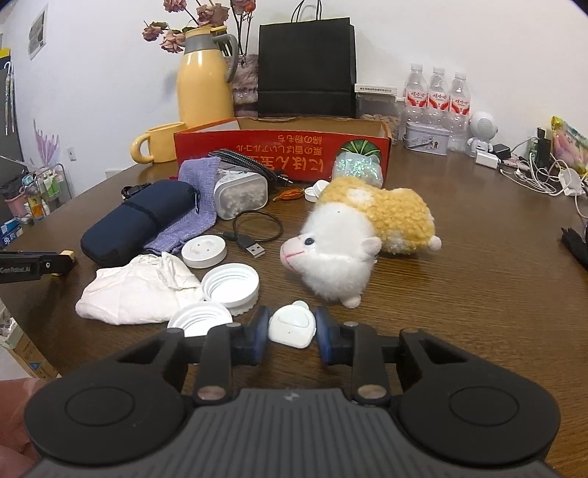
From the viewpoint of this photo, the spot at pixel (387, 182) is 392 mm away.
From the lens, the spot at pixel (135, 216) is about 245 mm away.
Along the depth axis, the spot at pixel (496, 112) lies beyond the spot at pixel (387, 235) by 342 mm.
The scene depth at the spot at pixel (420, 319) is 171 mm.
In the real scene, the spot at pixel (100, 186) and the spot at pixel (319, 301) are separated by 522 mm, point to point.
